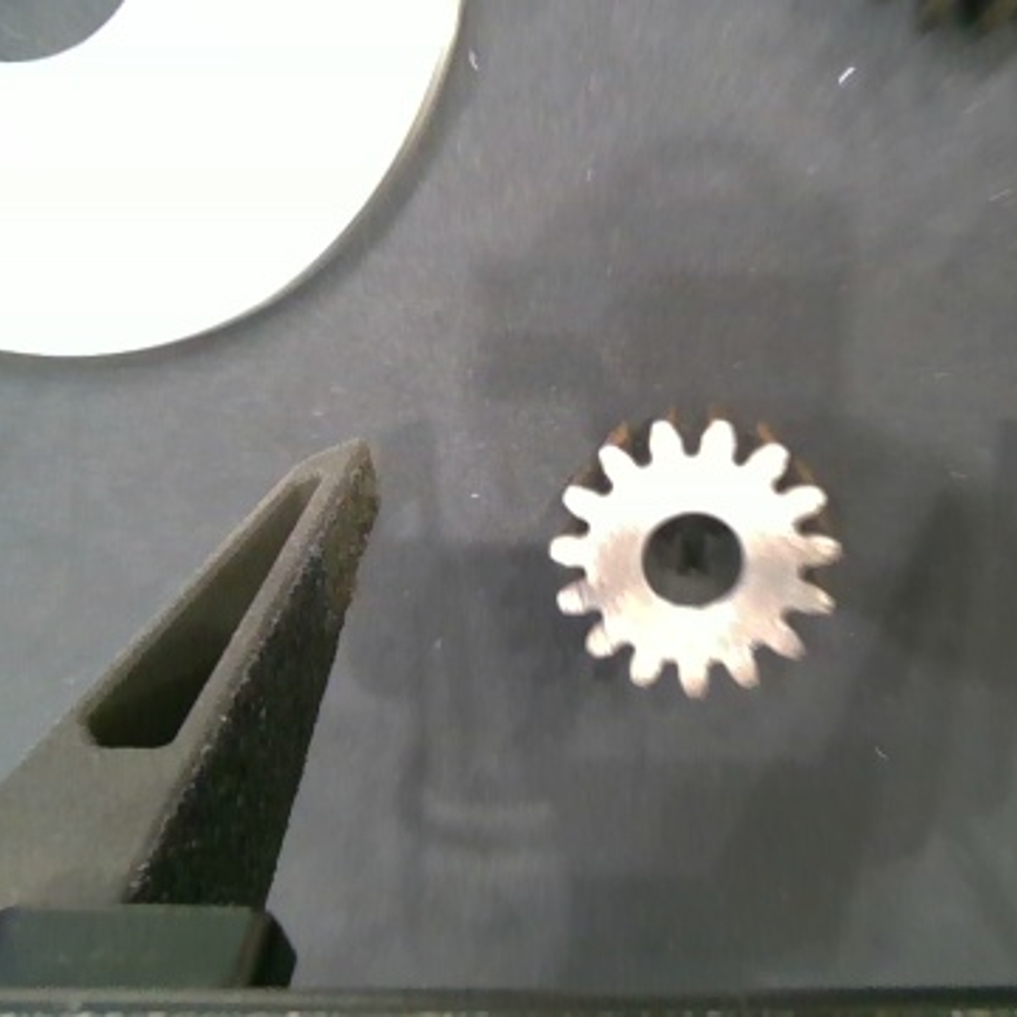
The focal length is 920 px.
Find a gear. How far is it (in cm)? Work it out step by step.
Location: (696, 555)
Opposite edges: (632, 646), (772, 444)
Span in the image = √((772 − 632)² + (646 − 444)²) = 246 px
Physical span ≈ 3.8 cm
Depth = focal length × physical span ÷ span in the image = 920 × 3.8 ÷ 246 = 14.2 cm
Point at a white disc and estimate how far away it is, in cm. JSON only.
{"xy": [88, 196], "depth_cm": 14.4}
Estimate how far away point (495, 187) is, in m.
0.147
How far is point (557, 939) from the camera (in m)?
0.179
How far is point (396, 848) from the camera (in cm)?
17.7
